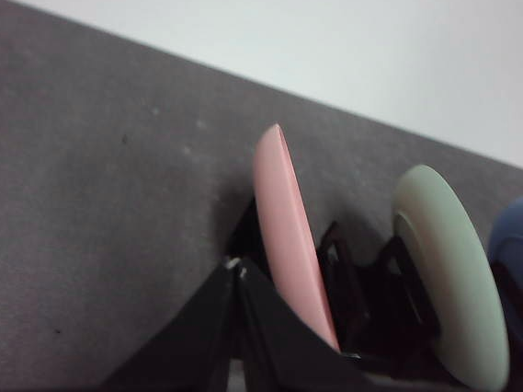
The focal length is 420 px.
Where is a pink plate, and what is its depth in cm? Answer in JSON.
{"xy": [289, 236], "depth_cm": 25.4}
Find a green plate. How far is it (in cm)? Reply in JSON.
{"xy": [454, 272], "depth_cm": 30.2}
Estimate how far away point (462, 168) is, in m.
0.81
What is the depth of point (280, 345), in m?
0.08
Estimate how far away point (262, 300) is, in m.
0.09
